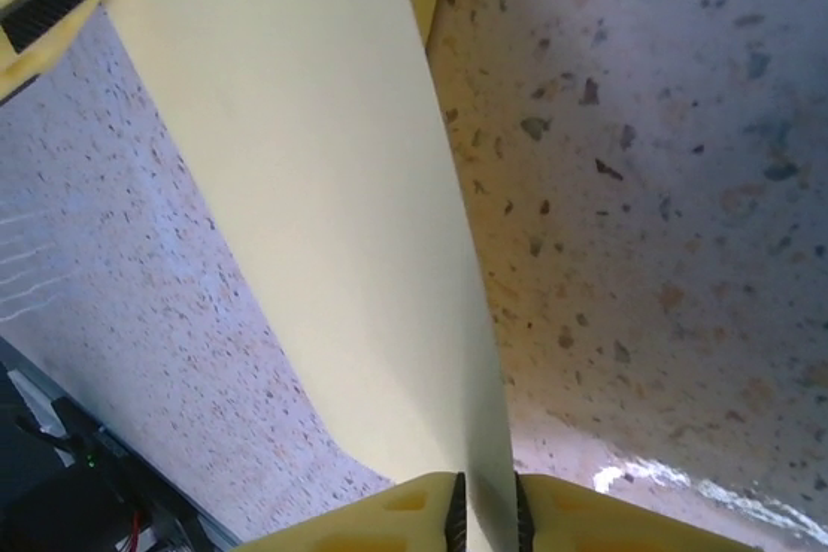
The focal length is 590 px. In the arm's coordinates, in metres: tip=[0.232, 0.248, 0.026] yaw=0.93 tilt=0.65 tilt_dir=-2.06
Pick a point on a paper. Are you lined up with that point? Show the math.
Paper: pixel (299, 188)
Going straight down, the gripper lands at: (495, 492)
Offset right in the picture ≈ -0.058 m
Offset up in the picture ≈ 0.034 m
Picture right, in the arm's axes = (cos(yaw), sin(yaw)) = (cos(0.93), sin(0.93)) = (0.598, 0.802)
Picture up, in the arm's axes = (-sin(yaw), cos(yaw)) = (-0.802, 0.598)
Move = offset right × picture right + offset up × picture up = -0.058 × (0.598, 0.802) + 0.034 × (-0.802, 0.598) = (-0.062, -0.026) m
Target = tip + move = (0.232, 0.248) + (-0.062, -0.026) = (0.170, 0.222) m
Distance to move = √((-0.062)² + (-0.026)²) = 0.067 m
Lined up (within 0.02 m)? 0.067 ≥ 0.02, so no
